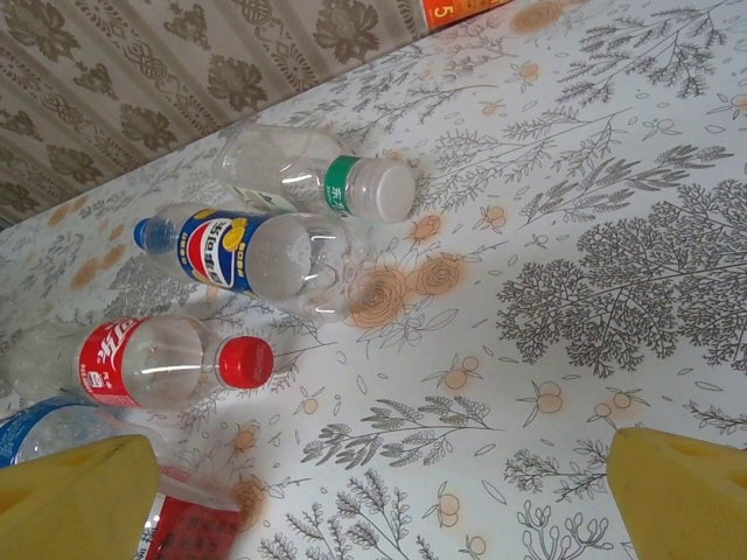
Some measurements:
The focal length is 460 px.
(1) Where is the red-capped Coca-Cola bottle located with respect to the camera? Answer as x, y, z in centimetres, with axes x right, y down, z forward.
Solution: -13.7, 5.0, 27.6
